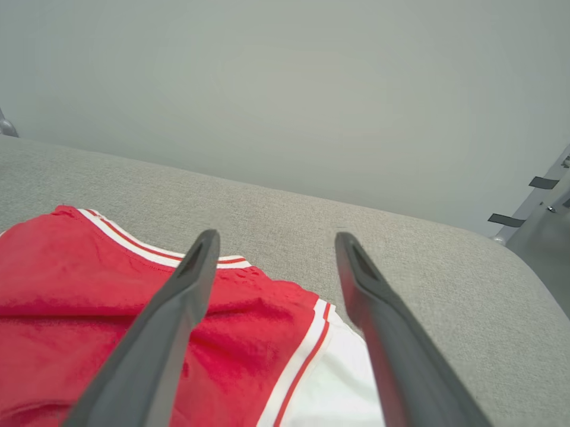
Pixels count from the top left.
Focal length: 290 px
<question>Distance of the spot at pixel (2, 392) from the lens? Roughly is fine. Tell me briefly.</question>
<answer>Depth: 14 cm.</answer>
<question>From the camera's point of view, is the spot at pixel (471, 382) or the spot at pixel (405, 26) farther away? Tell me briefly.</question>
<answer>It's the spot at pixel (405, 26).</answer>
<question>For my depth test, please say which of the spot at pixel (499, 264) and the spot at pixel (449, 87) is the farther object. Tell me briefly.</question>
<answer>Farther: the spot at pixel (449, 87)</answer>
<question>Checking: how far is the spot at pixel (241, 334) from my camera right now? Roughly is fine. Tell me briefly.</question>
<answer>19 cm or so.</answer>
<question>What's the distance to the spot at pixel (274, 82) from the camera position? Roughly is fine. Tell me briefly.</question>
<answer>Looks like 51 cm.</answer>
